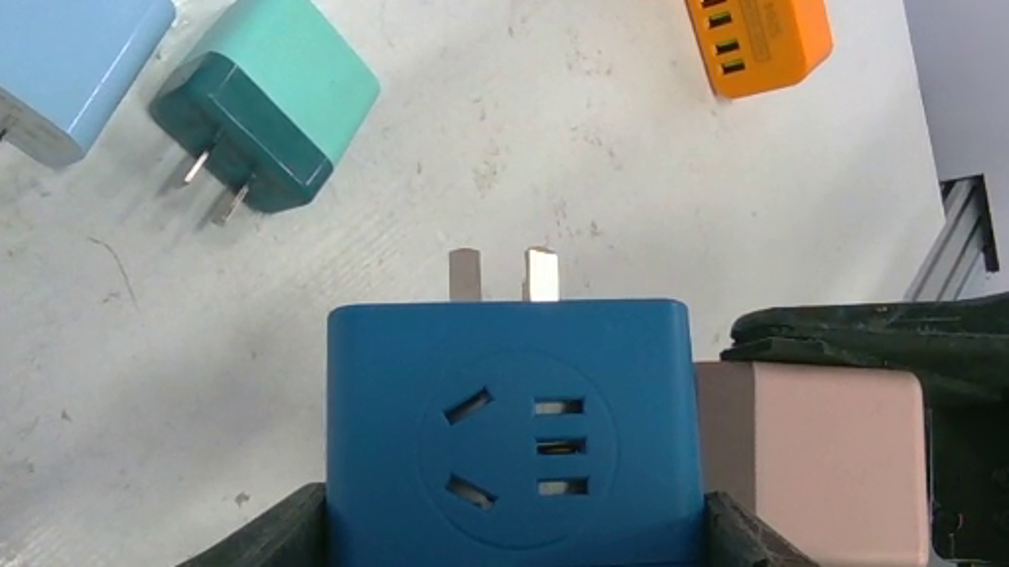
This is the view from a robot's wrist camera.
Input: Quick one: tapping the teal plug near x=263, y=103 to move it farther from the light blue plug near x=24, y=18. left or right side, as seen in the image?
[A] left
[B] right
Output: [A] left
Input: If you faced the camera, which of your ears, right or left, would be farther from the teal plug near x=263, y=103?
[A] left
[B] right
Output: [A] left
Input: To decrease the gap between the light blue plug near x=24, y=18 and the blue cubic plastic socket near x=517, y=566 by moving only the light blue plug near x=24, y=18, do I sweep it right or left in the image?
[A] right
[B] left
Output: [A] right
